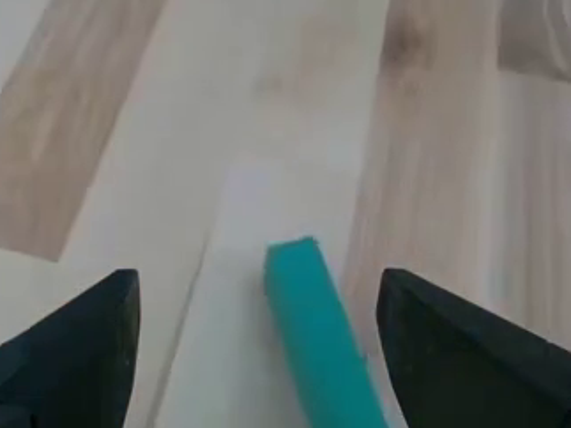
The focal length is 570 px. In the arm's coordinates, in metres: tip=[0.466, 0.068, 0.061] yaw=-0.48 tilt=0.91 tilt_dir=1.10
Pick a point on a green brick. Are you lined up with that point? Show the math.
Green brick: pixel (312, 354)
Where the gripper would land if lowered straight down: (245, 376)
Offset right in the picture ≈ 0.016 m
Offset up in the picture ≈ -0.001 m
Picture right, in the arm's axes = (cos(yaw), sin(yaw)) = (cos(-0.48), sin(-0.48)) = (0.887, -0.462)
Picture up, in the arm's axes = (-sin(yaw), cos(yaw)) = (0.462, 0.887)
Move = offset right · picture right + offset up · picture up = 0.016 · (0.887, -0.462) + (-0.001) · (0.462, 0.887) = (0.014, -0.008) m
Goal = tip + move = (0.466, 0.068) + (0.014, -0.008) = (0.480, 0.060) m
Length of the move = √(0.014² + (-0.008)²) = 0.016 m
Lined up (within 0.02 m)? 0.016 < 0.02, so yes
